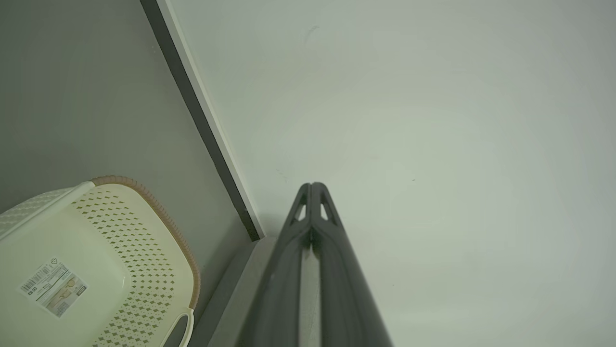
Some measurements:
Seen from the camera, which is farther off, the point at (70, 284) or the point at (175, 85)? In terms of distance to the camera, between the point at (70, 284) and the point at (175, 85) the larger belongs to the point at (175, 85).
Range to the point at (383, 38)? In camera coordinates, the point at (383, 38) has a depth of 0.482 m.
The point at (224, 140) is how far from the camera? The point at (224, 140) is at a depth of 0.692 m.
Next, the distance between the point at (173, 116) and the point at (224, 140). The direct distance between the point at (173, 116) and the point at (224, 140) works out to 0.144 m.
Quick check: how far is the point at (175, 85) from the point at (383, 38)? The point at (175, 85) and the point at (383, 38) are 0.529 m apart.
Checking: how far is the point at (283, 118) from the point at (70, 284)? The Euclidean distance from the point at (283, 118) to the point at (70, 284) measures 0.542 m.
